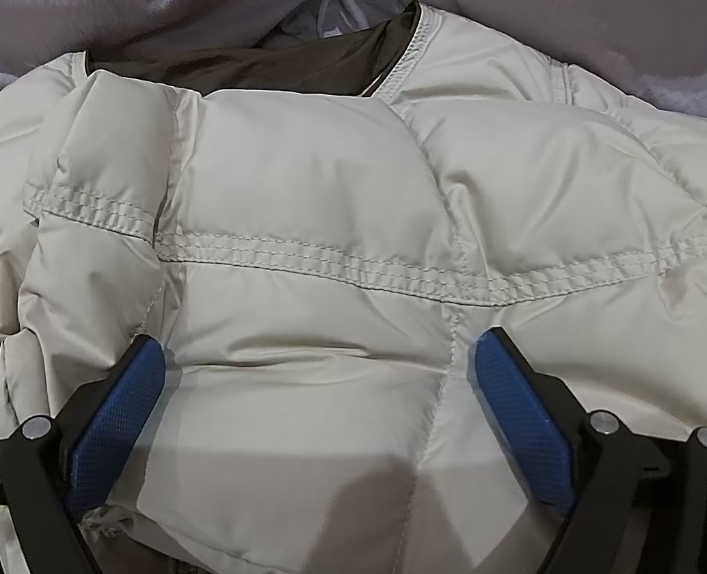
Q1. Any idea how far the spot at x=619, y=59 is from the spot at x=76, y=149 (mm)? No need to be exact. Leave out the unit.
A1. 257

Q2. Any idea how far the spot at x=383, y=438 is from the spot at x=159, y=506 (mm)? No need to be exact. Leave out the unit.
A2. 55

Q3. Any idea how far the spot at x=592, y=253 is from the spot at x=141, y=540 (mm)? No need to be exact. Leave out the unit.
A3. 143

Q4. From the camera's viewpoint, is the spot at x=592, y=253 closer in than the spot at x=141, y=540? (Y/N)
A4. N.

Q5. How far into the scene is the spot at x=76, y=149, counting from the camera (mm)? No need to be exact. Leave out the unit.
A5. 96

